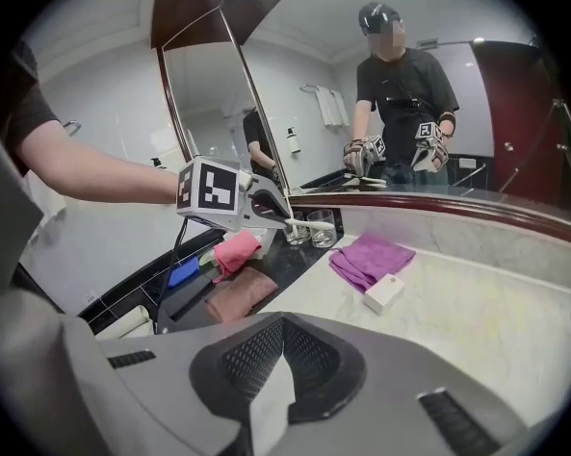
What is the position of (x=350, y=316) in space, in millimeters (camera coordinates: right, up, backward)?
(109, -149, -208)

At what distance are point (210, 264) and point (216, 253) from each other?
0.386 feet

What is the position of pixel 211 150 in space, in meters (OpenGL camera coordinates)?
(-0.906, 0.968, -1.578)

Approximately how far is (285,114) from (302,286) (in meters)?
1.06

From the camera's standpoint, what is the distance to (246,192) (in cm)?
22.4

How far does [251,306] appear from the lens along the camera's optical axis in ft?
0.91

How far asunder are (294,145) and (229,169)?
84.6cm

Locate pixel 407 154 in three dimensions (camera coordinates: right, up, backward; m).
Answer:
(0.660, 0.411, -0.614)

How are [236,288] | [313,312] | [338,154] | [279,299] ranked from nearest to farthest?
[313,312] → [279,299] → [236,288] → [338,154]

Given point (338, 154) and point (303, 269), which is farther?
point (338, 154)

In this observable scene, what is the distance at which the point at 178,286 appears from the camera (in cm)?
44.9

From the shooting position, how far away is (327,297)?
0.850 ft

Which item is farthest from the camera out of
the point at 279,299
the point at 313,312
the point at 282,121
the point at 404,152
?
the point at 282,121

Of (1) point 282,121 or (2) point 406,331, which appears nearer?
(2) point 406,331

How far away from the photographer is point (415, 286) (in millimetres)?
206

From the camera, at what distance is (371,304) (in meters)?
0.20

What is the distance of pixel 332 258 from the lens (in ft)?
1.15

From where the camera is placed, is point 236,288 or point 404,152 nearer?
point 236,288

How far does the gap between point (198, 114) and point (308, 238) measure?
2.02 meters

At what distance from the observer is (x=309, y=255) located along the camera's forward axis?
15.99 inches

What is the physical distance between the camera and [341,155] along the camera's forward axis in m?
1.32

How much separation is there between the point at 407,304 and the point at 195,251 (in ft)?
2.60

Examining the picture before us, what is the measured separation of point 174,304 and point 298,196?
1.781 ft
